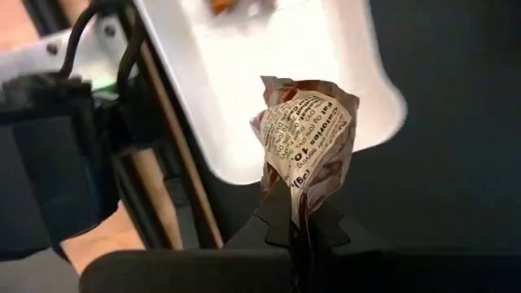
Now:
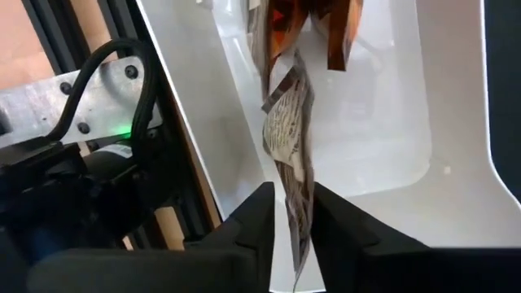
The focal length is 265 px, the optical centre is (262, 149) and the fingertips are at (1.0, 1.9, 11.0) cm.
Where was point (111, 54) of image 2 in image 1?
[92, 16]
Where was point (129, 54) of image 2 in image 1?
[107, 16]
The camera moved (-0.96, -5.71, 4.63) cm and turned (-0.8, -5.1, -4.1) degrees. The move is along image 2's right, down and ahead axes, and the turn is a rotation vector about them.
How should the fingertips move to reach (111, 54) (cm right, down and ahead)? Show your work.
In image 1: (92, 16)
Lens distortion: small
Without the rotation = (92, 16) rotated by (0.8, 5.1, 4.1) degrees = (132, 7)
Shift in y = 7 - 54 = -47 px
Pixels from centre = 7 - 149 = -142 px
Depth = (focal length * move down - pixels from centre * move ahead) / shift = (265 * (-5.71) - (-142) * 4.63) / (-47) = (-1513.15 - (-657.46)) / (-47) = -855.69 / (-47) = 18.2 cm
Right of the camera = (x - centre x) * depth / focal length = (111 - 262) * 18.2 / 265 = -10.4 cm
Down from the camera = (y - centre y) * depth / focal length = (54 - 149) * 18.2 / 265 = -6.5 cm
From the fingertips = (right, down, depth) - fingertips = (-10.4, -6.5, 18.2) - (1.0, 1.9, 11.0) = (-11.4, -8.4, 7.2) cm
If I closed now, would that point be between the fingertips? no
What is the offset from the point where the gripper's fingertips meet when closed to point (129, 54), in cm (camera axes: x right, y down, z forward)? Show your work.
In image 1: (107, 16)
Lens distortion: small
Without the rotation = (107, 16) rotated by (0.8, 5.1, 4.1) degrees = (146, 8)
Shift in y = 8 - 54 = -46 px
Pixels from centre = 8 - 149 = -141 px
Depth = (focal length * move down - pixels from centre * move ahead) / shift = (265 * (-5.71) - (-141) * 4.63) / (-46) = (-1513.15 - (-652.83)) / (-46) = -860.32 / (-46) = 18.7 cm
Right of the camera = (x - centre x) * depth / focal length = (129 - 262) * 18.7 / 265 = -9.4 cm
Down from the camera = (y - centre y) * depth / focal length = (54 - 149) * 18.7 / 265 = -6.7 cm
From the fingertips = (right, down, depth) - fingertips = (-9.4, -6.7, 18.7) - (1.0, 1.9, 11.0) = (-10.4, -8.6, 7.7) cm
If I closed now, would that point be between the fingertips? no
